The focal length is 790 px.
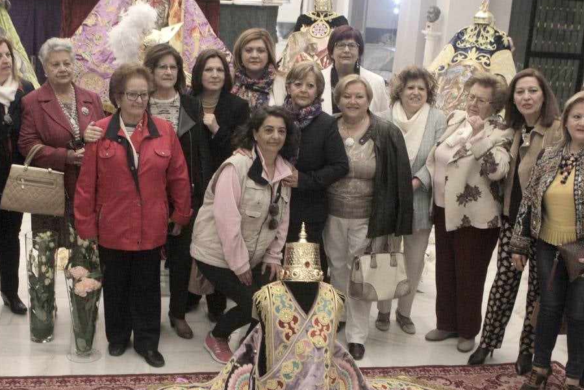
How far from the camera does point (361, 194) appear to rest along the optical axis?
425 cm

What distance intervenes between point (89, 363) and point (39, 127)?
128 cm

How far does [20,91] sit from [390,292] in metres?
2.28

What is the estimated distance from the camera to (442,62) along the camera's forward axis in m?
6.30

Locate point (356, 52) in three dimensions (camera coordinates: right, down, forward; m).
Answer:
(0.39, -0.86, 4.80)

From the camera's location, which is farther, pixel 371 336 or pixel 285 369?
pixel 371 336

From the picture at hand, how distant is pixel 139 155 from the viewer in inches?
152

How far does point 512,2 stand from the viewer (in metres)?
11.1

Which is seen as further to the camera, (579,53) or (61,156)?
(579,53)

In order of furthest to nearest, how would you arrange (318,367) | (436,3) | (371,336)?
(436,3) > (371,336) > (318,367)

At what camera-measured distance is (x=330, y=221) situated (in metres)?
4.31

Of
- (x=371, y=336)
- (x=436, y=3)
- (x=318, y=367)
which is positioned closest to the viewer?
(x=318, y=367)

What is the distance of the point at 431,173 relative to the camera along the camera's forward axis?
4529 mm

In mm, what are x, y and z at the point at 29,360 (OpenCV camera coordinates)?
(-1381, 871, 4098)

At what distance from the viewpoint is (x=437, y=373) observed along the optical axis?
14.1 ft

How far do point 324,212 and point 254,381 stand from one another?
1.03m

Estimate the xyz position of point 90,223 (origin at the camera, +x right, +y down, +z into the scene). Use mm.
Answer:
(-1008, 142, 3902)

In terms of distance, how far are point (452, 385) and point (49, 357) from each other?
212 centimetres

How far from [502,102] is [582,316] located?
4.06ft

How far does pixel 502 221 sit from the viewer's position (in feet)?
14.3

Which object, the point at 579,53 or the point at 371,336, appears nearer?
the point at 371,336

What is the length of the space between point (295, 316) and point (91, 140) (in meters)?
1.39

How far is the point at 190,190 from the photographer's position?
4116mm
